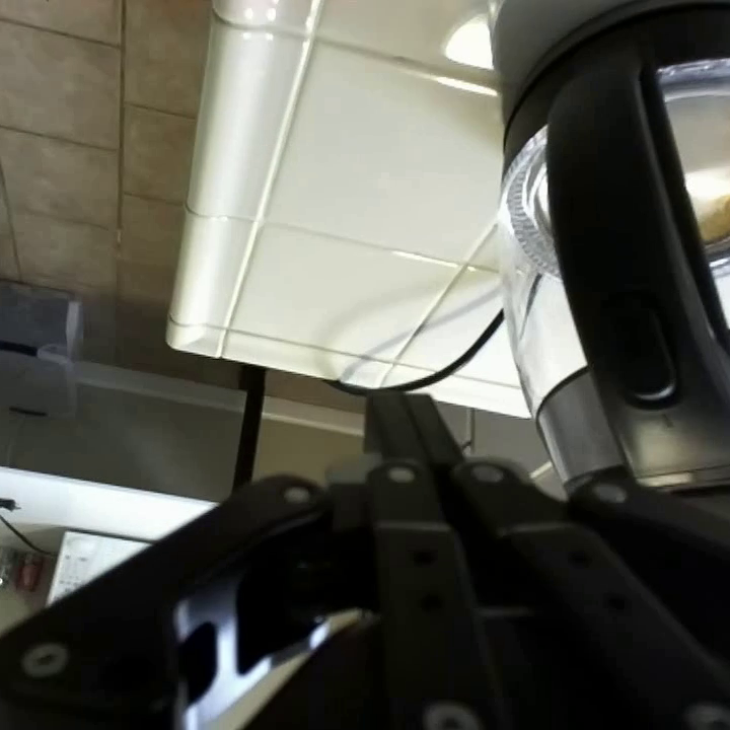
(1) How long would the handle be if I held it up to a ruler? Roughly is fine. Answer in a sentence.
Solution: I'd put the handle at 15 cm.
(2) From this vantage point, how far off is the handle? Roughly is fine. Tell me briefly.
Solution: Roughly 23 cm.
